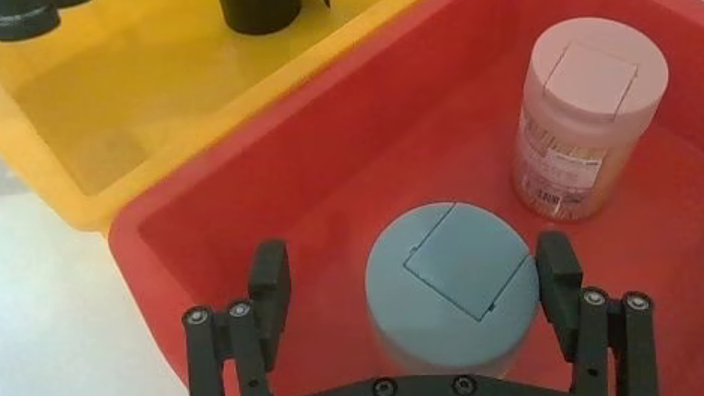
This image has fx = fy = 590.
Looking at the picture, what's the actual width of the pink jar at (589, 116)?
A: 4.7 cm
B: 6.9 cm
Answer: A
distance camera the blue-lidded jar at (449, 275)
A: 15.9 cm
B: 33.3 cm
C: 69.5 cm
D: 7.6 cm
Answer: A
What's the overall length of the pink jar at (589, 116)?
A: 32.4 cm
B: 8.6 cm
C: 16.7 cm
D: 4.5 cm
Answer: B
